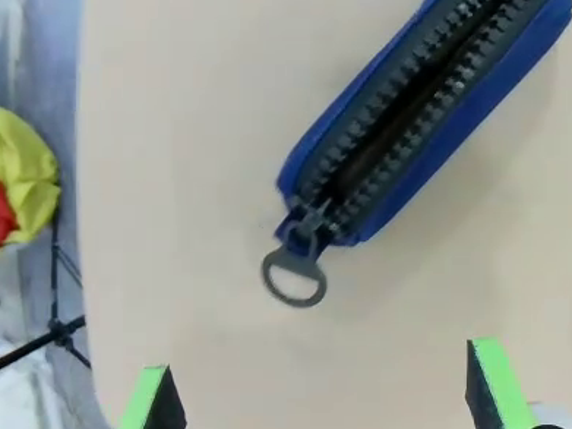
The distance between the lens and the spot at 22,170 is 1.21 m.
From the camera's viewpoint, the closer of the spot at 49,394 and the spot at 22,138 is the spot at 22,138.
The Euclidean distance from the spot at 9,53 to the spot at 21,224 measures 0.56 m.
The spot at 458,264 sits 0.35 m from the camera.
